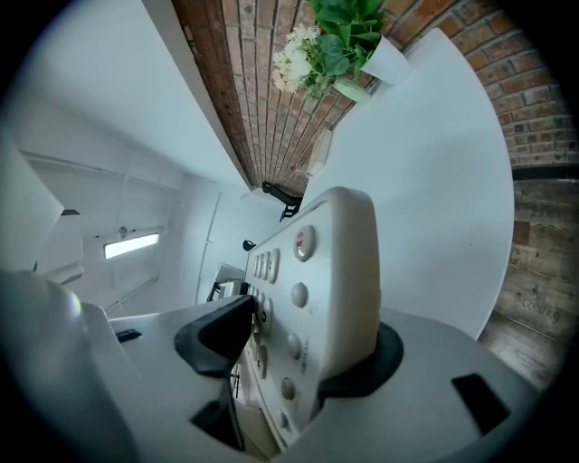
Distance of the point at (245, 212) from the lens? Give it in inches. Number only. 121.4
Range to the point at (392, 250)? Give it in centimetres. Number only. 16.4
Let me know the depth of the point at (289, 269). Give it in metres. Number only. 0.077
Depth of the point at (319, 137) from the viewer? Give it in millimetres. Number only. 624
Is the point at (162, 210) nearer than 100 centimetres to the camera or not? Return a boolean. False
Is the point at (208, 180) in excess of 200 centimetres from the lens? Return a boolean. True
